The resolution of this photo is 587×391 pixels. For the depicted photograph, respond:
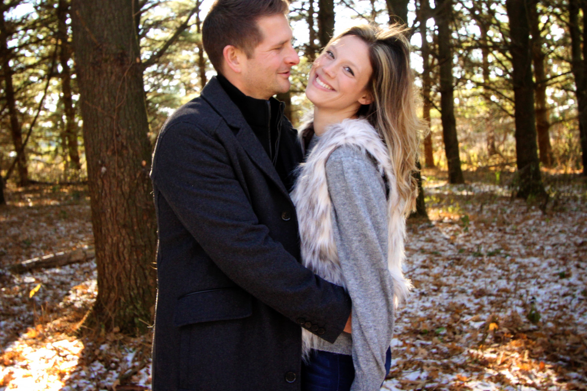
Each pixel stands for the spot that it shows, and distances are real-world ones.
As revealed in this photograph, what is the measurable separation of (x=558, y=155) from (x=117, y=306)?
15.1 metres

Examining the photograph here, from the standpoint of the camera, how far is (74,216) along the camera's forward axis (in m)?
10.7

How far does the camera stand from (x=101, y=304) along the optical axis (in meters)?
4.56

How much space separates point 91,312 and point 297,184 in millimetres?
3418

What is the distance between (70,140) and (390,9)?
45.8 feet

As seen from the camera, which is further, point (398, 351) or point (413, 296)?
point (413, 296)

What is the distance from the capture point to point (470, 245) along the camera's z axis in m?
7.57

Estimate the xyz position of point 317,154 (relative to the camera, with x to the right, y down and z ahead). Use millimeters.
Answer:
(81, -140, 1824)

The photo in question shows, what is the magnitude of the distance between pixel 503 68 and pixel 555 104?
1350 centimetres

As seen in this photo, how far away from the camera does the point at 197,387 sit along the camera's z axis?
1.72m

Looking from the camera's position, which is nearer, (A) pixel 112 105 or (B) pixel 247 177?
(B) pixel 247 177

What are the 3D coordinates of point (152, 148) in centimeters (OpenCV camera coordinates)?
(-135, -45, 512)

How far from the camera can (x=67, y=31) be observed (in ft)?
40.3

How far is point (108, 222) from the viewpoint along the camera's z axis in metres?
4.32

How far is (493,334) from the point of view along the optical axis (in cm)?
465

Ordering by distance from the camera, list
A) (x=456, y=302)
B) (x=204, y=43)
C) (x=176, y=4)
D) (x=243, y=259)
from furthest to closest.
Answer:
(x=176, y=4) > (x=456, y=302) > (x=204, y=43) > (x=243, y=259)

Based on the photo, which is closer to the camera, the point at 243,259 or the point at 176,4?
the point at 243,259

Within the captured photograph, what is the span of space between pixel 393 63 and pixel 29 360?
147 inches

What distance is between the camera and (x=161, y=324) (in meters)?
1.79

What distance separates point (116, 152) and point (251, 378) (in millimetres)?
2914

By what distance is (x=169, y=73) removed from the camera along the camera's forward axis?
54.7 ft

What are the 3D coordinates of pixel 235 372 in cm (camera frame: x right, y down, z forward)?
(-18, 56, 173)

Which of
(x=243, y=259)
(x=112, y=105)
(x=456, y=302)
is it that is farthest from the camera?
(x=456, y=302)
